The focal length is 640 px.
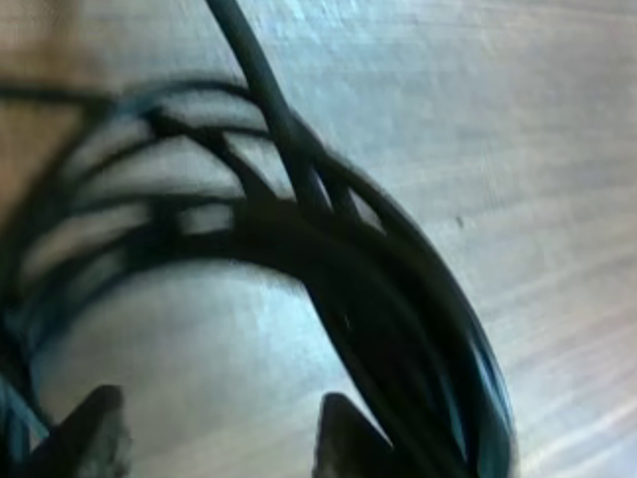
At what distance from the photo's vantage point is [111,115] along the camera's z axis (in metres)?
0.114

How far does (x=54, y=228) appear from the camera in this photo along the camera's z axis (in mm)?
115

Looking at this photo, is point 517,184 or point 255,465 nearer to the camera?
point 255,465

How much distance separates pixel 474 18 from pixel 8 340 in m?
0.137

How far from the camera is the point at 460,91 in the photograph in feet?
0.588

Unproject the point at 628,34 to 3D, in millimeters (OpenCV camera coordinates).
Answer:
(103, -69, 226)

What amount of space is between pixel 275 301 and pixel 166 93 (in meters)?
0.064

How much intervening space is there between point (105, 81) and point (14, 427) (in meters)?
0.067

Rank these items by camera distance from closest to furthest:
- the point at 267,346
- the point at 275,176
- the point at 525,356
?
1. the point at 275,176
2. the point at 267,346
3. the point at 525,356

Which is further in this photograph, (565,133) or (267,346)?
(565,133)

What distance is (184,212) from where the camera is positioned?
0.121 meters

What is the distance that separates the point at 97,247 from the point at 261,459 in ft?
0.296

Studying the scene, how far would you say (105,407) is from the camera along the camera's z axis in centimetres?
8.2

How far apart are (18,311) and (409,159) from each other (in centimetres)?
10.6

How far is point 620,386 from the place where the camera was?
1.188ft

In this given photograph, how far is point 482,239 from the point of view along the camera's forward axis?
0.216 m

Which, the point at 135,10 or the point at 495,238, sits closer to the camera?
the point at 135,10

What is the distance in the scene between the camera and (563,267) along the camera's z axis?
0.262 metres

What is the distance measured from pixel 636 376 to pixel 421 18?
0.286 m

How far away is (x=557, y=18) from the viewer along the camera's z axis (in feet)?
0.643

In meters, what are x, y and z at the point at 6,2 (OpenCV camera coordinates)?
(-0.050, -0.038, 0.094)

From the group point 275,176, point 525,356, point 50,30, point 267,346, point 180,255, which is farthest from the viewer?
point 525,356

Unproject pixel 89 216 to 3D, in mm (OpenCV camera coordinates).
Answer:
(-44, -4, 119)
